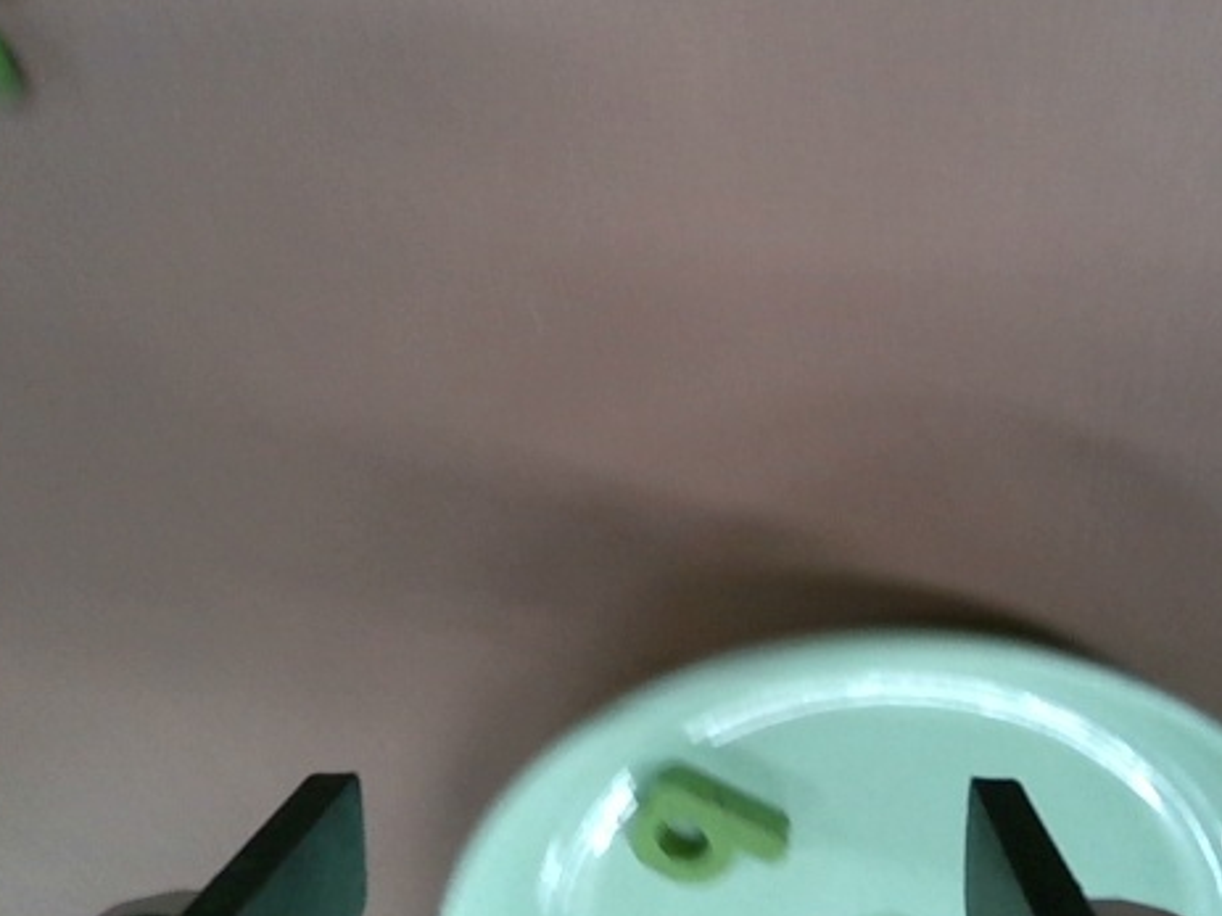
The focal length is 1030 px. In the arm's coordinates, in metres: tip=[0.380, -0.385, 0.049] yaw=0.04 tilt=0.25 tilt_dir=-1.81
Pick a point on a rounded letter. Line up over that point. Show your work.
Rounded letter: at (708, 822)
Going straight down, the gripper lands at: (698, 652)
Offset right in the image ≈ 0.002 m
Offset up in the image ≈ -0.035 m
Image right, in the arm's axes = (cos(yaw), sin(yaw)) = (cos(0.04), sin(0.04)) = (0.999, 0.040)
Image up, in the arm's axes = (-sin(yaw), cos(yaw)) = (-0.040, 0.999)
Move = offset right × image right + offset up × image up = 0.002 × (0.999, 0.040) + (-0.035) × (-0.040, 0.999) = (0.003, -0.035) m
Target = tip + move = (0.380, -0.385) + (0.003, -0.035) = (0.383, -0.420) m
Distance to move = √(0.003² + (-0.035)²) = 0.035 m
Lined up to begin with (within 0.02 m)? 0.035 ≥ 0.02, so no
